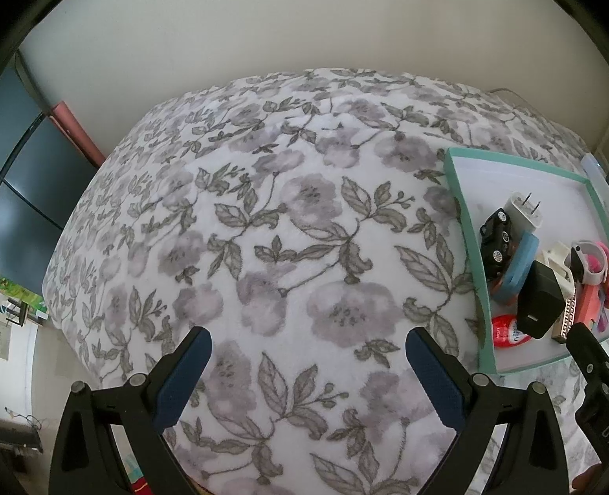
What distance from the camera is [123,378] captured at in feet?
0.654

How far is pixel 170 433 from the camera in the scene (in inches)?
6.40

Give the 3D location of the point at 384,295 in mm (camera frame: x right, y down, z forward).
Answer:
(68, 40, 193)

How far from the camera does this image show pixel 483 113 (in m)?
0.278

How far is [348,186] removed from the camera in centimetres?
25.4

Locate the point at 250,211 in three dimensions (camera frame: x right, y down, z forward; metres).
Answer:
(-0.061, -0.041, 0.266)

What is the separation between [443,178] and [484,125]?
0.549 ft

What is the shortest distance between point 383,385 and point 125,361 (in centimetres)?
28.7

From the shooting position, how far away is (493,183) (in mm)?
214

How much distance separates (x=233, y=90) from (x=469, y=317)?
0.606 meters

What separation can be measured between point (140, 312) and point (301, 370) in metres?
0.206

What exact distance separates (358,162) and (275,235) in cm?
13.1

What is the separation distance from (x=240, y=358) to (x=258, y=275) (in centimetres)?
8.0

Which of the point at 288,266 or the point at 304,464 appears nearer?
the point at 304,464

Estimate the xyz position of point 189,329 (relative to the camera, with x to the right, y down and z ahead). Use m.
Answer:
(-0.117, 0.081, 0.214)

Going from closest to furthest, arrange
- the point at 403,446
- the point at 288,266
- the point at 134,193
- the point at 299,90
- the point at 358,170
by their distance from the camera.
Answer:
1. the point at 403,446
2. the point at 288,266
3. the point at 358,170
4. the point at 134,193
5. the point at 299,90

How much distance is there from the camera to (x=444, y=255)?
0.645ft

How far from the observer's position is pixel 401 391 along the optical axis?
153mm

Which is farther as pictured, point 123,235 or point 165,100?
point 165,100

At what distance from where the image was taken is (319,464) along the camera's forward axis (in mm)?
135

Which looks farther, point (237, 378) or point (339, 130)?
point (339, 130)

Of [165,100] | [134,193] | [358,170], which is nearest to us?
[358,170]

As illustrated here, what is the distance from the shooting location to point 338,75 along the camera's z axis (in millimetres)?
395
